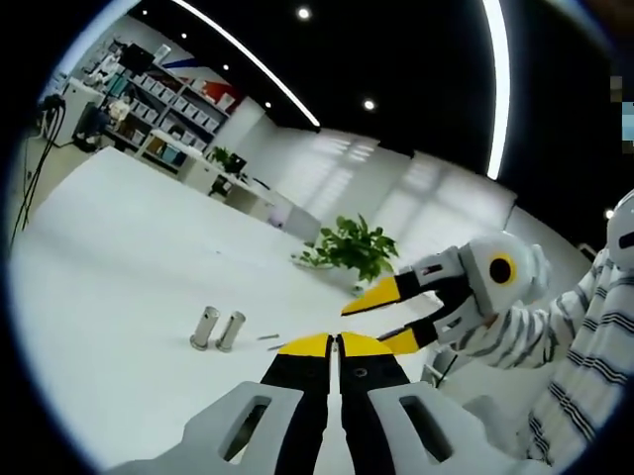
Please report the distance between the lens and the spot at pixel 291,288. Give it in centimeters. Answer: roughly 62.7 cm
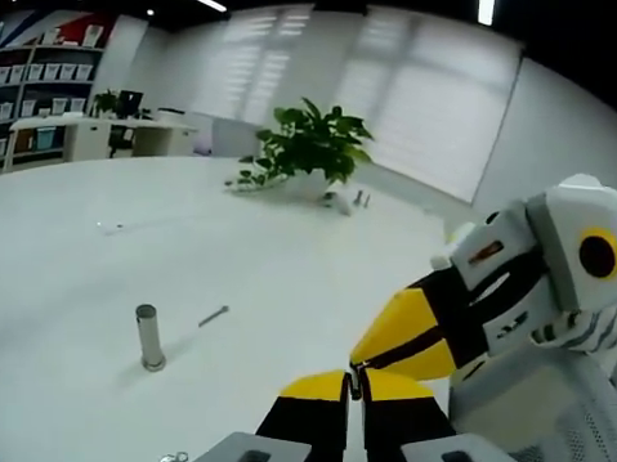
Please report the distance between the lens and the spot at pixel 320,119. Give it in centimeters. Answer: roughly 92.6 cm
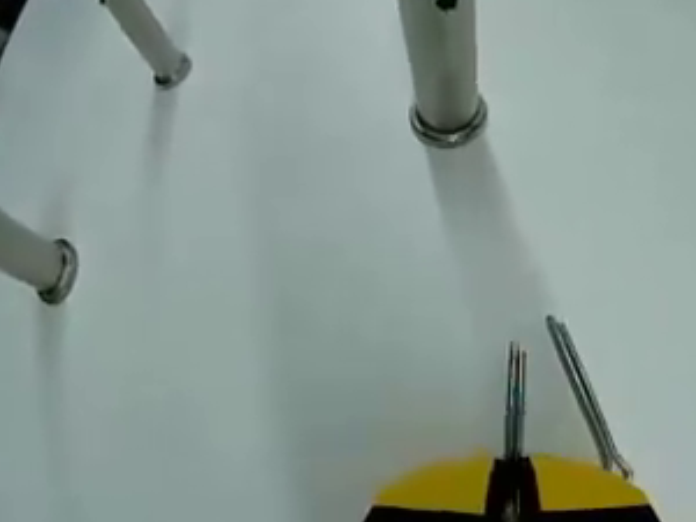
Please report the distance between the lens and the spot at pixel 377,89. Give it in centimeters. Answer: roughly 17.1 cm
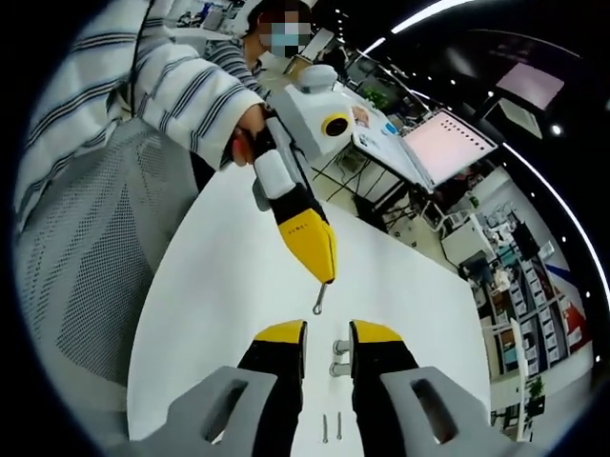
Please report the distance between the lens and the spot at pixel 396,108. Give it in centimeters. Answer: roughly 428.5 cm
